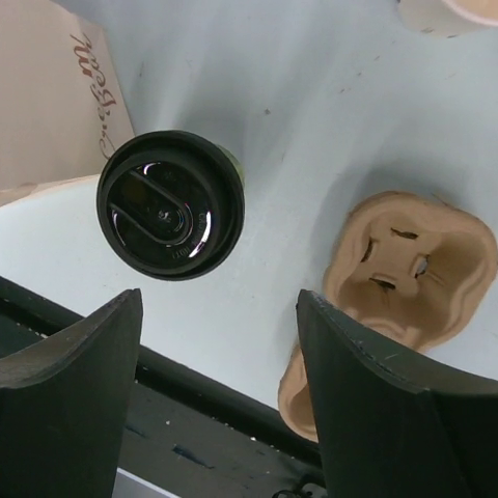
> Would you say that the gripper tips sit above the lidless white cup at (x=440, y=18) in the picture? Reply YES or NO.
NO
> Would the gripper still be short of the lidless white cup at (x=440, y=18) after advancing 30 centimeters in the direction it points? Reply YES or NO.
NO
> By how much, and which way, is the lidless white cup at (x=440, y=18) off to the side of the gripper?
11.9 centimeters to the right
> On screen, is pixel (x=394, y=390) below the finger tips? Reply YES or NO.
YES
